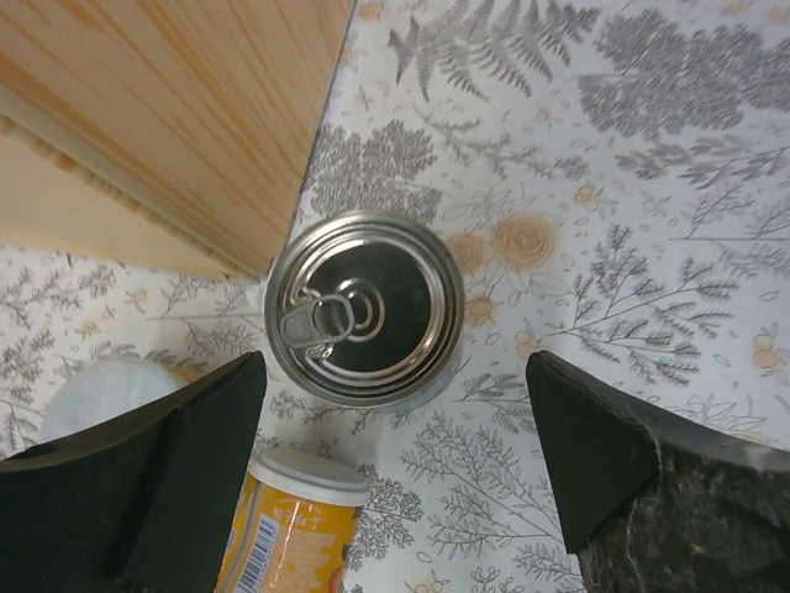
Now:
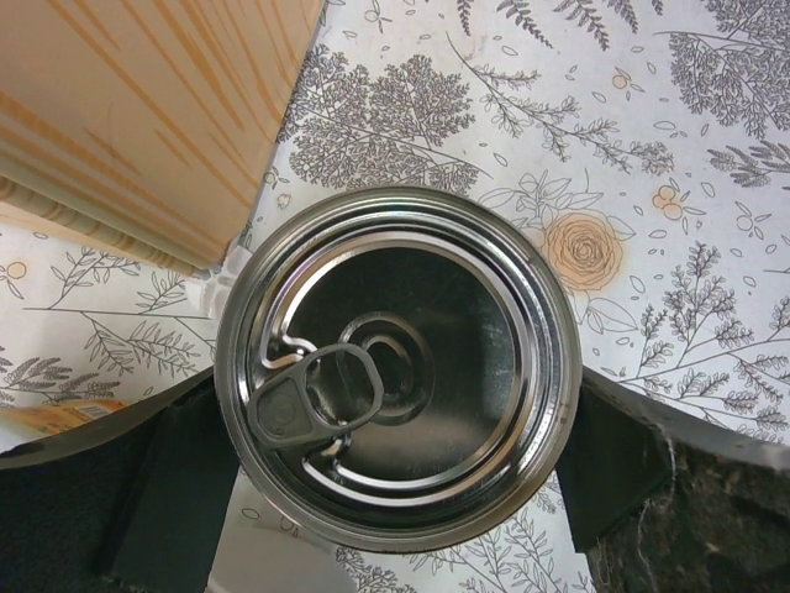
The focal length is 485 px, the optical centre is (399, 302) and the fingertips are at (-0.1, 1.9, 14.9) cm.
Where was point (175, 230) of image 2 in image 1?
[236, 247]
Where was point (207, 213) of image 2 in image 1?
[256, 238]
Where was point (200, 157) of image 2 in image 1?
[249, 203]
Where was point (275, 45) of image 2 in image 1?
[292, 130]
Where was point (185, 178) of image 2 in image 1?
[241, 216]
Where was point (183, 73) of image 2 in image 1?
[235, 155]
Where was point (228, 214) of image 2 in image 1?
[271, 240]
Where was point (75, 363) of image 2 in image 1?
[178, 352]
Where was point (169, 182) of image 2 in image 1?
[231, 218]
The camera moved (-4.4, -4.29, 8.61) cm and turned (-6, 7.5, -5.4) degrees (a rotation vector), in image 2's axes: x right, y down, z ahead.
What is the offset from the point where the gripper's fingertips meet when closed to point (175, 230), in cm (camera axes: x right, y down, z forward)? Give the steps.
Match in image 1: (236, 247)
Lens distortion: small
Without the rotation = (236, 247) rotated by (6, -7.5, 5.4) degrees = (167, 171)
Disparity in y = 171 − 230 = -59 px
Pixels from centre = 171 − 302 = -131 px
Depth = (focal length × move down − pixels from centre × move ahead) ÷ disparity = (485 × (-4.29) − (-131) × 8.61) ÷ (-59) = (-2080.65 − (-1127.91)) ÷ (-59) = -952.74 ÷ (-59) = 16.1 cm
Right of the camera = (x − centre x) × depth ÷ focal length = (175 − 399) × 16.1 ÷ 485 = -7.4 cm
Down from the camera = (y − centre y) × depth ÷ focal length = (230 − 302) × 16.1 ÷ 485 = -2.4 cm
From the fingertips = (right, down, depth) − fingertips = (-7.4, -2.4, 16.1) − (-0.1, 1.9, 14.9) = (-7.3, -4.3, 1.2) cm
Is that point where the fingertips would close? no
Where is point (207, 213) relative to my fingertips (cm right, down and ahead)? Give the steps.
Match in image 1: (256, 238)
Lens distortion: small
Without the rotation = (256, 238) rotated by (6, -7.5, 5.4) degrees = (190, 164)
Disparity in y = 164 − 213 = -49 px
Pixels from centre = 164 − 302 = -138 px
Depth = (focal length × move down − pixels from centre × move ahead) ÷ disparity = (485 × (-4.29) − (-138) × 8.61) ÷ (-49) = (-2080.65 − (-1188.18)) ÷ (-49) = -892.47 ÷ (-49) = 18.2 cm
Right of the camera = (x − centre x) × depth ÷ focal length = (207 − 399) × 18.2 ÷ 485 = -7.2 cm
Down from the camera = (y − centre y) × depth ÷ focal length = (213 − 302) × 18.2 ÷ 485 = -3.3 cm
From the fingertips = (right, down, depth) − fingertips = (-7.2, -3.3, 18.2) − (-0.1, 1.9, 14.9) = (-7.1, -5.2, 3.3) cm
Is that point where the fingertips would close? no
